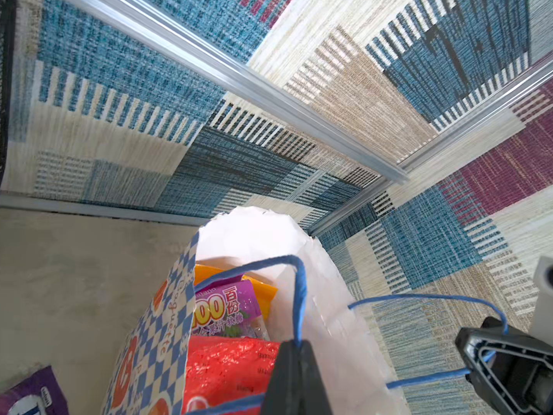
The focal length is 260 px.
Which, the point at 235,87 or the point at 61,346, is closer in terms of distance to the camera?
the point at 235,87

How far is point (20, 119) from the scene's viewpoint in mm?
385

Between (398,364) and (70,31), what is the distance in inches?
36.54

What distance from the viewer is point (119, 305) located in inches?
18.79

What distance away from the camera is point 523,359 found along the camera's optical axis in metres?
0.198

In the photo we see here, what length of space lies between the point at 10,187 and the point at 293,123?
0.482m

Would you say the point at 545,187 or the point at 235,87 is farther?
the point at 545,187

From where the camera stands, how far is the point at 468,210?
2.036 feet

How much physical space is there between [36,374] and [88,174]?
29.2cm

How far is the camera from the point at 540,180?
523 millimetres

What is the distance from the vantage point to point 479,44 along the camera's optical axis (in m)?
0.443

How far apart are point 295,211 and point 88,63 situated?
60.8 centimetres

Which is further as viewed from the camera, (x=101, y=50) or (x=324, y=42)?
(x=324, y=42)

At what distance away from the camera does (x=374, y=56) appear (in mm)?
421

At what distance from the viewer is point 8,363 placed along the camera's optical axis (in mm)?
369

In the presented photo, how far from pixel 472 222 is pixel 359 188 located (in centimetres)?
32.1

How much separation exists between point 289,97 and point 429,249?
1.830 ft

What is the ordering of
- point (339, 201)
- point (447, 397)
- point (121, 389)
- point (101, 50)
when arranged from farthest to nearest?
1. point (339, 201)
2. point (447, 397)
3. point (101, 50)
4. point (121, 389)

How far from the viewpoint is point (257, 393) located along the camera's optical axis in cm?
27.3

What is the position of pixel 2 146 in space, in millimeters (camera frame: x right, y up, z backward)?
(-359, 75, -368)

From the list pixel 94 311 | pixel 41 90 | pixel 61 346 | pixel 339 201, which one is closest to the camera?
pixel 41 90

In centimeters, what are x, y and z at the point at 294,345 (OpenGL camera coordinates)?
(0.6, -4.4, -8.7)

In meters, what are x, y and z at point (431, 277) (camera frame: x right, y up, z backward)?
(0.421, -0.178, -0.669)
